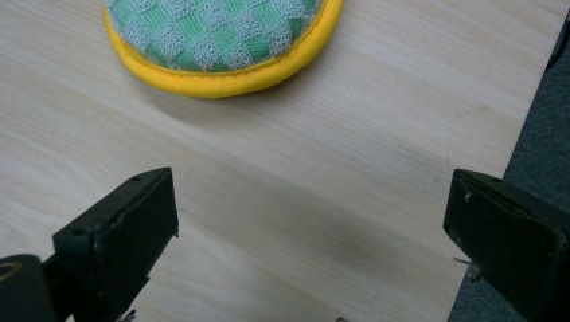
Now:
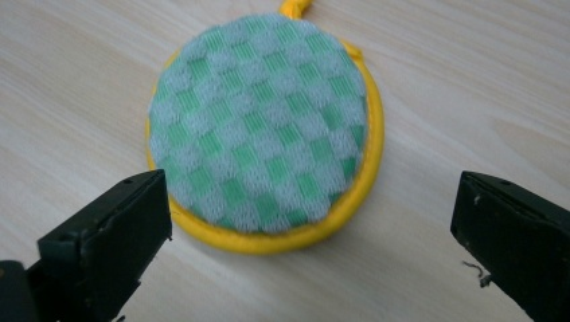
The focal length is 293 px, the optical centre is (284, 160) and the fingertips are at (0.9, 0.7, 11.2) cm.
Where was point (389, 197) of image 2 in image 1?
[354, 49]
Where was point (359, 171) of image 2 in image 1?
[321, 7]
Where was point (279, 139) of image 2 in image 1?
out of view
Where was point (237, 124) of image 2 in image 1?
out of view
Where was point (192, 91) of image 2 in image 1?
out of view
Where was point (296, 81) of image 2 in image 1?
out of view
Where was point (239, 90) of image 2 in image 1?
out of view
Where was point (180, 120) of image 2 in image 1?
out of view
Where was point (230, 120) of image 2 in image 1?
out of view
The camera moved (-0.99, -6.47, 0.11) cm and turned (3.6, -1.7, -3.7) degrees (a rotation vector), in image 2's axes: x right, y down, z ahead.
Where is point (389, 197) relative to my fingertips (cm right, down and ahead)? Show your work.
In image 1: (354, 49)
Lens distortion: small
With the camera's turn undone = (354, 49) rotated by (-3.6, 1.7, 3.7) degrees = (368, 74)
Disparity in y = 74 - 197 = -123 px
Pixels from centre = 74 - 160 = -86 px
Depth = (focal length · move down - pixels from centre · move ahead) / disparity = (293 · (-6.47) - (-86) · 0.11) / (-123) = (-1895.71 - (-9.46)) / (-123) = -1886.25 / (-123) = 15.3 cm
Right of the camera = (x - centre x) · depth / focal length = (389 - 284) · 15.3 / 293 = 5.5 cm
Down from the camera = (y - centre y) · depth / focal length = (197 - 160) · 15.3 / 293 = 1.9 cm
Offset = (right, down, depth) - fingertips = (5.5, 1.9, 15.3) - (0.9, 0.7, 11.2) = (4.6, 1.2, 4.1) cm
Between the fingers? no
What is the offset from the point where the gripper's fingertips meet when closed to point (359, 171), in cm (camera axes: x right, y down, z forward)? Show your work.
In image 1: (321, 7)
Lens distortion: small
With the camera's turn undone = (321, 7) rotated by (-3.6, 1.7, 3.7) degrees = (338, 32)
Disparity in y = 32 - 171 = -139 px
Pixels from centre = 32 - 160 = -128 px
Depth = (focal length · move down - pixels from centre · move ahead) / disparity = (293 · (-6.47) - (-128) · 0.11) / (-139) = (-1895.71 - (-14.08)) / (-139) = -1881.63 / (-139) = 13.5 cm
Right of the camera = (x - centre x) · depth / focal length = (359 - 284) · 13.5 / 293 = 3.5 cm
Down from the camera = (y - centre y) · depth / focal length = (171 - 160) · 13.5 / 293 = 0.5 cm
Offset = (right, down, depth) - fingertips = (3.5, 0.5, 13.5) - (0.9, 0.7, 11.2) = (2.6, -0.2, 2.3) cm
Between the fingers? no
